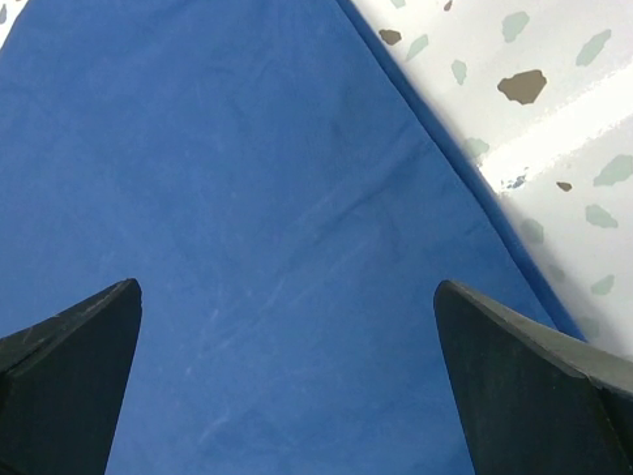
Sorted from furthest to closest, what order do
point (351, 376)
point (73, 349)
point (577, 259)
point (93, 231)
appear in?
point (93, 231) > point (351, 376) > point (577, 259) > point (73, 349)

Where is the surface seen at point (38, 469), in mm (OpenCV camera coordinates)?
(-49, 41, 88)

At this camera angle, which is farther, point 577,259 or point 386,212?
point 386,212

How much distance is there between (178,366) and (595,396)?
0.32 m

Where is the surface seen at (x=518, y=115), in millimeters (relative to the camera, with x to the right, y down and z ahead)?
(91, -55, 234)

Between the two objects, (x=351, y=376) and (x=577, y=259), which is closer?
(x=577, y=259)

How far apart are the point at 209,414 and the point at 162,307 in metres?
0.08

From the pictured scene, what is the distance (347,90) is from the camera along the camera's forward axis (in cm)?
26.3

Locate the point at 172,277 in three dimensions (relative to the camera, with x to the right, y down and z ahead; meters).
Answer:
(-0.099, 0.027, 0.350)

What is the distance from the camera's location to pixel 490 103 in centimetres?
24.0

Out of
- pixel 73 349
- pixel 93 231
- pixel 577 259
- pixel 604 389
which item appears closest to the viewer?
pixel 604 389

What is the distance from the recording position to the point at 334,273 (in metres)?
0.28

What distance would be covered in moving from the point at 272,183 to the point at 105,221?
15.9 centimetres

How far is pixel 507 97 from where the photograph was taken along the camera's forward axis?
0.24 m

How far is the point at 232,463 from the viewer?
0.34 m

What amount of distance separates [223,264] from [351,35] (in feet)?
0.51

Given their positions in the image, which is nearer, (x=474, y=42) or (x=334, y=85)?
(x=474, y=42)

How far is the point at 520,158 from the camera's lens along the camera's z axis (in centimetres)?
23.6

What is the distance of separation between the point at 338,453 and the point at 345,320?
0.08 metres

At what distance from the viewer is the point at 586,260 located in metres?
0.23

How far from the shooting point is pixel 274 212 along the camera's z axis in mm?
298

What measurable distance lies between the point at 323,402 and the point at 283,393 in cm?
2.7

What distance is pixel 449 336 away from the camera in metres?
0.14
